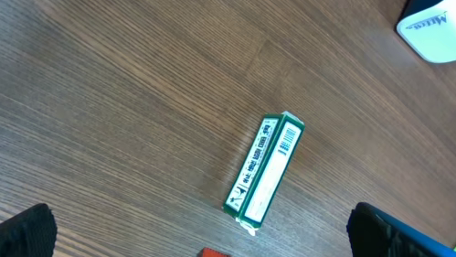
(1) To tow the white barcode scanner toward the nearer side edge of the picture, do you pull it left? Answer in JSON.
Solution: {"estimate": "no"}
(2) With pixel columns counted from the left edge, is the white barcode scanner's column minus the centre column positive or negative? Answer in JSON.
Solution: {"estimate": "positive"}
